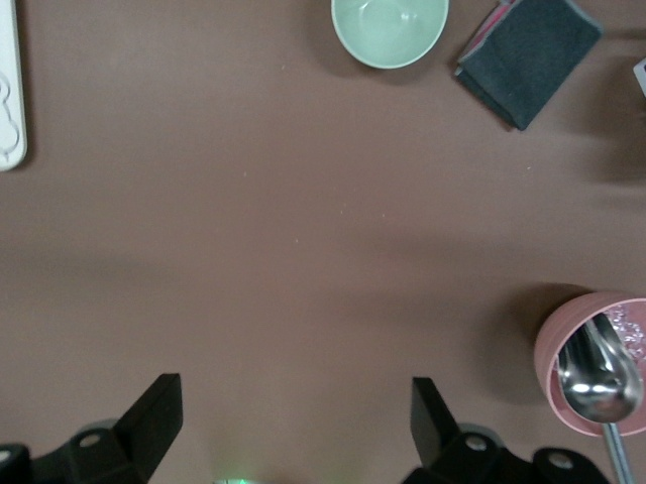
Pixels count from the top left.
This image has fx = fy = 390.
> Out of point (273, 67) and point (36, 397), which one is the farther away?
point (36, 397)
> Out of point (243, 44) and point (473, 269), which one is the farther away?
point (473, 269)
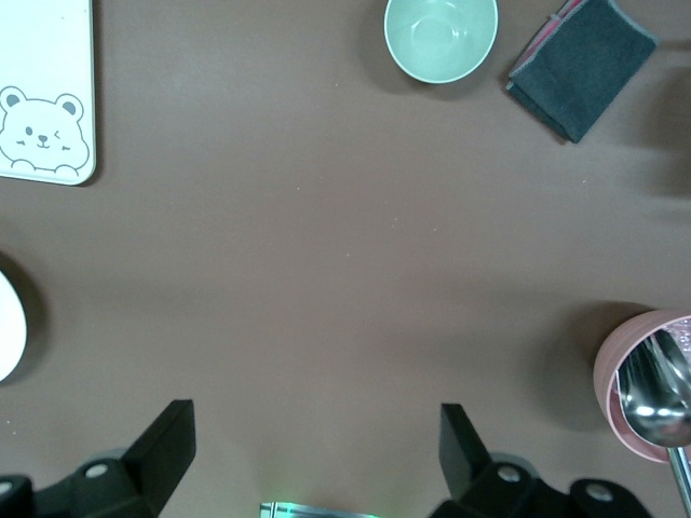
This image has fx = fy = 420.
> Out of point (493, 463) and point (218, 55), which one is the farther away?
point (218, 55)
